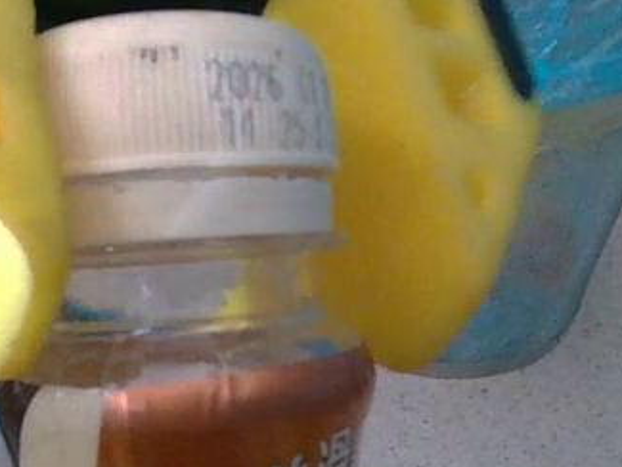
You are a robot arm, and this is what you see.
Depth to pixel 182,228, please.
Answer: The depth is 6.1 cm.
Depth to pixel 35,464, please.
Answer: The depth is 5.8 cm.
Depth to pixel 303,142, please.
Answer: The depth is 6.7 cm.
Depth to pixel 510,90, please.
Answer: The depth is 9.9 cm.
Depth to pixel 586,39, please.
Answer: The depth is 36.7 cm.
